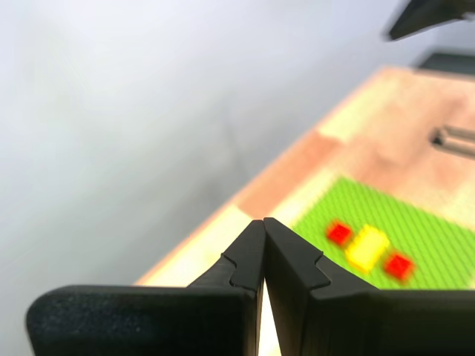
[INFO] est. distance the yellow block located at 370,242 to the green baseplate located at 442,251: 4 inches.
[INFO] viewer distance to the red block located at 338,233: 19 inches.
